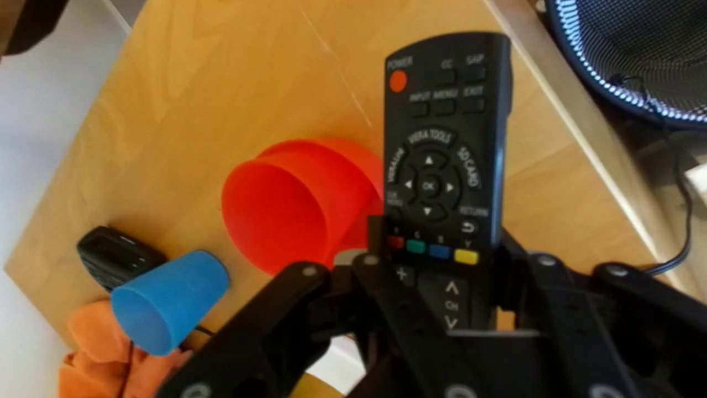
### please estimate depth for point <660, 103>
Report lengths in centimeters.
49.3 centimeters.

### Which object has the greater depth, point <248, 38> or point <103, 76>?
Point <103, 76>.

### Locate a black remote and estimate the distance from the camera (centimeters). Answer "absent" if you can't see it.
<442, 155>, 13.5 centimeters

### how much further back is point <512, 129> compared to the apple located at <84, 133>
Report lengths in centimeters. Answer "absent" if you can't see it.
absent

